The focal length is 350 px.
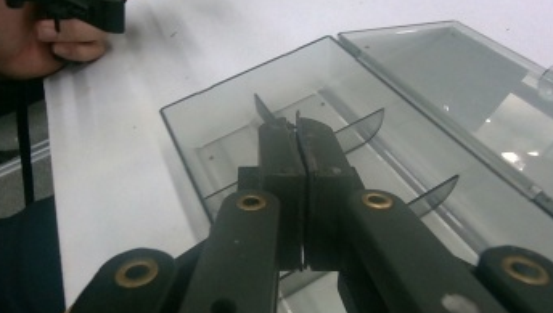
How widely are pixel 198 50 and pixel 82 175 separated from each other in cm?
14.9

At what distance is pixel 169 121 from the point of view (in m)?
0.216

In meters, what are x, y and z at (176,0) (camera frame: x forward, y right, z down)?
(0.382, -0.112, -0.174)

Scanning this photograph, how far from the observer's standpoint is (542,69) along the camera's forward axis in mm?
249

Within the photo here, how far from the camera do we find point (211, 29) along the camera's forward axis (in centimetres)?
33.7

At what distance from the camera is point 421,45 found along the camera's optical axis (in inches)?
11.12

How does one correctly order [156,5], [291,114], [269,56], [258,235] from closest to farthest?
[258,235] → [291,114] → [269,56] → [156,5]

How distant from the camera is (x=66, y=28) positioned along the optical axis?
0.283 meters

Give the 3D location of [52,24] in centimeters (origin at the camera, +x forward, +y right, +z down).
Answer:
(27.7, -18.3, -10.8)

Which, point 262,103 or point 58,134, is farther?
point 58,134

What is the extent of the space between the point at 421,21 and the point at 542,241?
0.202 m

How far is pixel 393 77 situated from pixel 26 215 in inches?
14.47

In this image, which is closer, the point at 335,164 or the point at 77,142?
the point at 335,164

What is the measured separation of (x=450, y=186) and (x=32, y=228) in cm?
36.2

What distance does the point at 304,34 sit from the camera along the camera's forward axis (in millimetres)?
313

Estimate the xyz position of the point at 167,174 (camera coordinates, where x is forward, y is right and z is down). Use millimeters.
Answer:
(235, -74, 12)

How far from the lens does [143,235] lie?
209mm

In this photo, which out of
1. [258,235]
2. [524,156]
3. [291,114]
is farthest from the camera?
[291,114]

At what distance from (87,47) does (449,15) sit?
0.324 metres

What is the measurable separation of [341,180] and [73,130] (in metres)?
0.266

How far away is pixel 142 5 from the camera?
385mm

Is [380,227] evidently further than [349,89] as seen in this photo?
No

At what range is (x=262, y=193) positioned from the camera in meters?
0.075
